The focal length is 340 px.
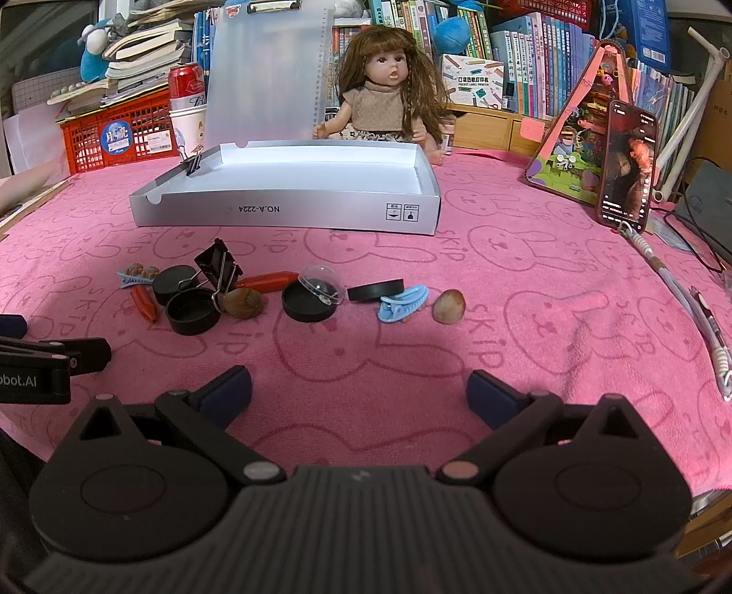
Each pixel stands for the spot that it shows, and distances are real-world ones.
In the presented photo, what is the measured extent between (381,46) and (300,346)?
0.466 m

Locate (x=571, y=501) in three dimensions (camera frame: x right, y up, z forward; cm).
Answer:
(3.6, -3.6, 4.2)

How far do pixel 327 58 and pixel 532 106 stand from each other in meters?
0.394

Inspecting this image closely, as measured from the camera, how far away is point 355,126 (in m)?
0.524

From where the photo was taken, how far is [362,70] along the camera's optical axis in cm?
45.1

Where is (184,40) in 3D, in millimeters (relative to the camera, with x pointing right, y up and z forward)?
(-347, 490, 459)

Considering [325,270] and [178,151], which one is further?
[178,151]

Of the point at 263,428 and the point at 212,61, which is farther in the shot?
the point at 212,61

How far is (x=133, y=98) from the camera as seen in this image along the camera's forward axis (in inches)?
19.22

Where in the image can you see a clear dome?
[325,283]

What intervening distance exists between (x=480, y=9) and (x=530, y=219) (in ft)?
1.751

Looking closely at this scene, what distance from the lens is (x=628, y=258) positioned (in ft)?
0.908

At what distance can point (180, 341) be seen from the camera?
0.573ft

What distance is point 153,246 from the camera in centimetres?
26.2

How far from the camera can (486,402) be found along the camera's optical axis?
0.115 metres

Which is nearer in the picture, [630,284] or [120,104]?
[630,284]

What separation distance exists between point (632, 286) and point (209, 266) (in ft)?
1.107

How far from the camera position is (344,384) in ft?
0.522
